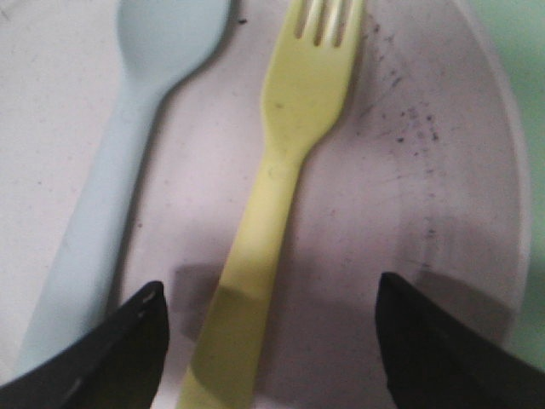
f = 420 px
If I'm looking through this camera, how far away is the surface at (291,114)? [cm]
roughly 12.3 cm
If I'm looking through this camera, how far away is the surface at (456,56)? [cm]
roughly 11.4 cm
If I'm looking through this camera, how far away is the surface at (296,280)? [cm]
roughly 13.1 cm
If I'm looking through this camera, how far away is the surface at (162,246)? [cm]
roughly 12.9 cm
